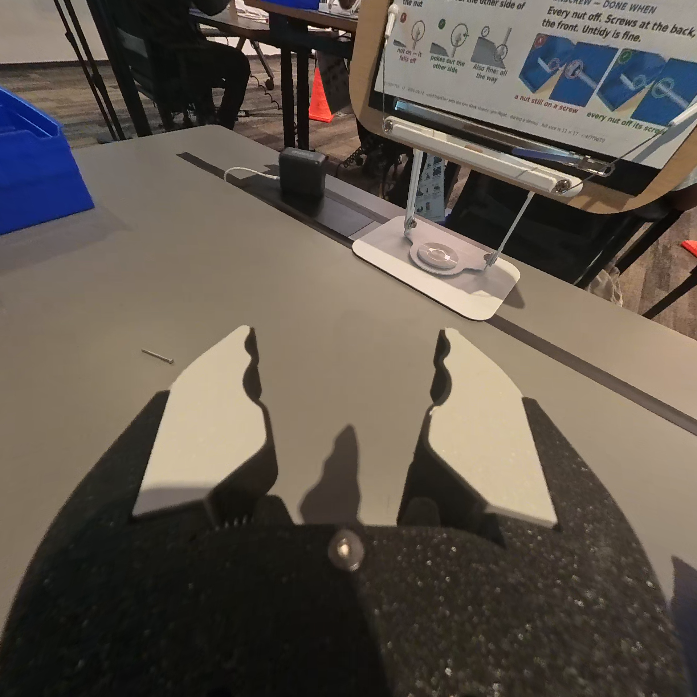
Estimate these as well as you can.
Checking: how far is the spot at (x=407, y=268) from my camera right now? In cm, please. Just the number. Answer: 42.3
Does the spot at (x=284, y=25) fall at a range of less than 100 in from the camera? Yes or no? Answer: yes
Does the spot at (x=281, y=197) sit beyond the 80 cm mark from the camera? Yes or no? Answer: no
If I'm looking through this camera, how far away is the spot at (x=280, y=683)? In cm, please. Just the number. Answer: 3.7
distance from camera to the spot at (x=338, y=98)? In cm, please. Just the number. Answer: 231.5
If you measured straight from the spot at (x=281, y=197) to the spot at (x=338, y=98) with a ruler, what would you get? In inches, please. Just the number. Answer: 97.7
